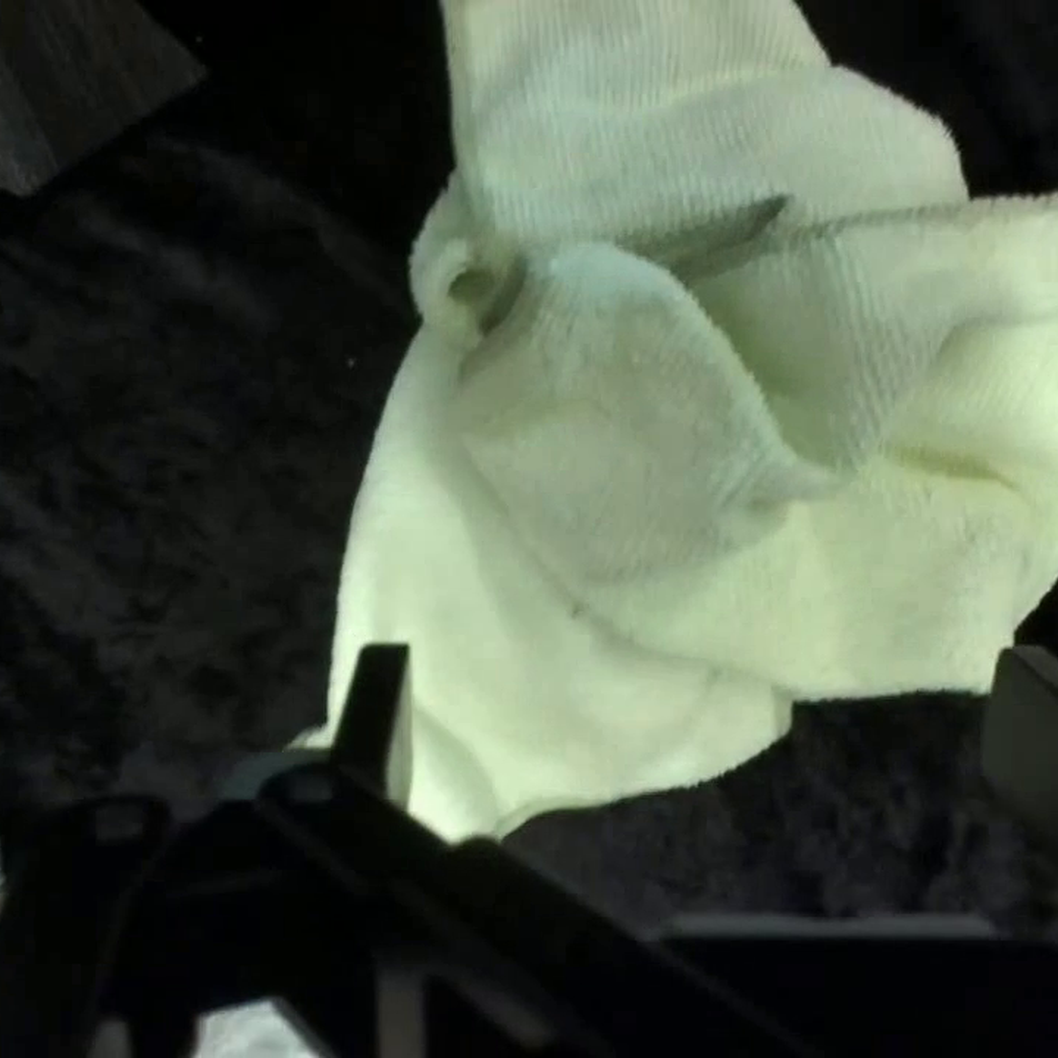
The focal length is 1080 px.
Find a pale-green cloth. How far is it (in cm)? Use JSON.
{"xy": [644, 484], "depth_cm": 22.5}
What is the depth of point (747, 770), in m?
0.288
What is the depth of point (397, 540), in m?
0.251
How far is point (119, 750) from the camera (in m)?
0.295
